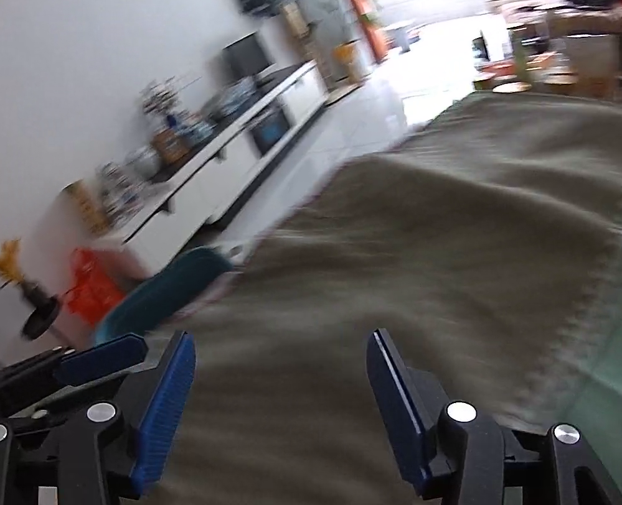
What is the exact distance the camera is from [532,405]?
0.441 feet

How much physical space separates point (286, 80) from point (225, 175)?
3.114 ft

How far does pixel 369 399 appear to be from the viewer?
6.71 inches

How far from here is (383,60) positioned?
3338 mm

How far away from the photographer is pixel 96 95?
5.395 feet

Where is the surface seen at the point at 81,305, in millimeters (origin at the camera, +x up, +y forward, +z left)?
(-236, 1431, 985)

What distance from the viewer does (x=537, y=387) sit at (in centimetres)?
14.0

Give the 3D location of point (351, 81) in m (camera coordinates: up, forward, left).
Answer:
(1.470, 3.075, -0.372)

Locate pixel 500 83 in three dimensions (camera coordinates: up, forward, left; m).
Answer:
(0.466, 0.904, -0.543)

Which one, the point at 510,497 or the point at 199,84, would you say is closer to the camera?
the point at 510,497

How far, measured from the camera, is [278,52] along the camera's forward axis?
2.845 m

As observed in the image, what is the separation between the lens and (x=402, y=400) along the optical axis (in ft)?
0.268

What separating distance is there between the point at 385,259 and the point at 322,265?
0.042 meters

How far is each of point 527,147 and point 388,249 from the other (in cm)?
14.4

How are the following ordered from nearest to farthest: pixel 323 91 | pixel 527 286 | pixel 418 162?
pixel 527 286
pixel 418 162
pixel 323 91

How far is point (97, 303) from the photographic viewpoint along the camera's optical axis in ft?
4.800

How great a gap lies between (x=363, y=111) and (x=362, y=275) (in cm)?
255.6

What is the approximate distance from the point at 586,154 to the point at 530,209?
0.289 ft

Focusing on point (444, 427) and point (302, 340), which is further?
point (302, 340)

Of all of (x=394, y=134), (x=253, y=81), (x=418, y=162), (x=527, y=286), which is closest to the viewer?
(x=527, y=286)

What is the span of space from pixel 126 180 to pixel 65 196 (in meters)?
0.319

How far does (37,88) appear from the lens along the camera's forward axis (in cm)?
137.3
